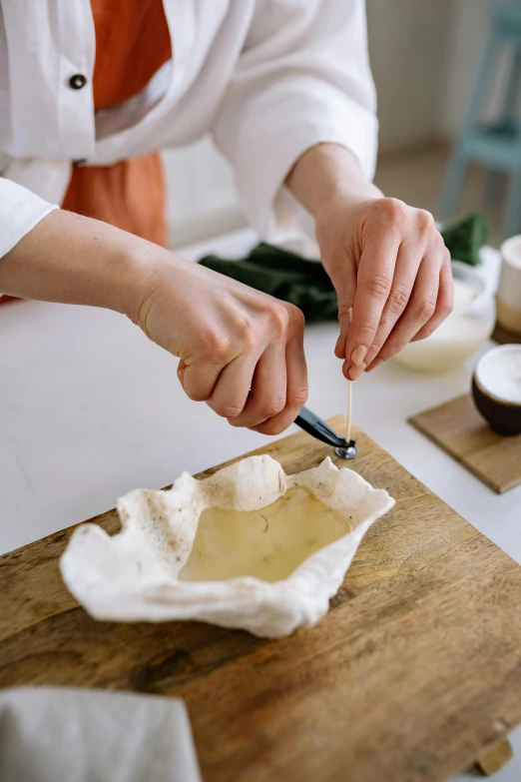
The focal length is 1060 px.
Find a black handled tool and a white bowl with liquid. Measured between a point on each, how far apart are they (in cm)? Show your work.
Black handled tool: pixel (325, 433), depth ~ 101.1 cm
White bowl with liquid: pixel (456, 327), depth ~ 113.5 cm
Gap in the image plane ~ 18.4 cm
Depth gap = 113.5 - 101.1 = 12.4 cm
Total distance = sqrt(gap in the image plane**2 + depth gap**2) = sqrt(18.4**2 + 12.4**2) = 22.2 cm
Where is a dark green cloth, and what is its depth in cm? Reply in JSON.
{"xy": [313, 276], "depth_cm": 124.5}
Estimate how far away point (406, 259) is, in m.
0.965
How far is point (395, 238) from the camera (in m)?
0.964
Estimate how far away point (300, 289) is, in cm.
119.8
